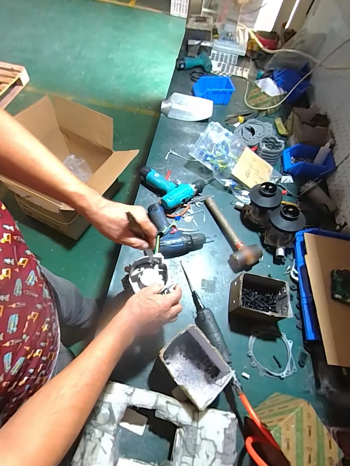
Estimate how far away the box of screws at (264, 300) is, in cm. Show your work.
Edges: (229, 293), (291, 306)
Actual size ≈ 17.6 cm
Apparent size = √((291 - 229)² + (306 - 293)²) = 63 px
Focal length ≈ 230 px
Distance from the camera = focal length × actual size / apparent size = 230 × 17.6 / 63 = 64.3 cm
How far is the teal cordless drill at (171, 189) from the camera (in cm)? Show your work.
Edges: (142, 167), (212, 180)
Actual size ≈ 26.6 cm
Apparent size = √((212 - 142)² + (180 - 167)²) = 71 px
Distance from the camera = focal length × actual size / apparent size = 230 × 26.6 / 71 = 86.2 cm
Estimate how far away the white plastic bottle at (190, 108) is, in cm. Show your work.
Edges: (161, 103), (212, 113)
Actual size ≈ 23.8 cm
Apparent size = √((212 - 161)² + (113 - 103)²) = 52 px
Distance from the camera = focal length × actual size / apparent size = 230 × 23.8 / 52 = 105.3 cm
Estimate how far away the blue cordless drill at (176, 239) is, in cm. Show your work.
Edges: (147, 209), (203, 246)
Actual size ≈ 22.1 cm
Apparent size = √((203 - 147)² + (246 - 209)²) = 67 px
Distance from the camera = focal length × actual size / apparent size = 230 × 22.1 / 67 = 75.9 cm
